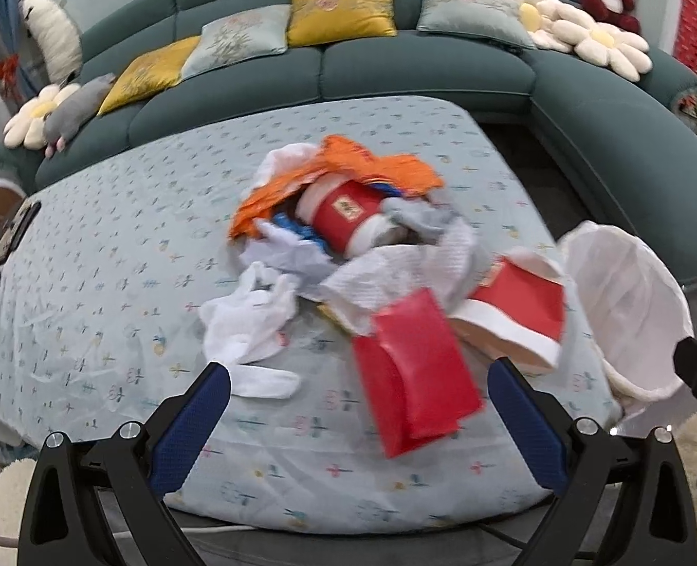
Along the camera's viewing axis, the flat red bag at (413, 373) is 0.181 metres out.
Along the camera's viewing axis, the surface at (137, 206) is 0.389 metres out.
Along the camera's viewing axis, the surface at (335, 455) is 0.193 metres out.
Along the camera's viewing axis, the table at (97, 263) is 0.329 metres out.
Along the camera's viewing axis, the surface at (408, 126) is 0.417 metres out.
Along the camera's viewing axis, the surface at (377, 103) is 0.475 metres out.
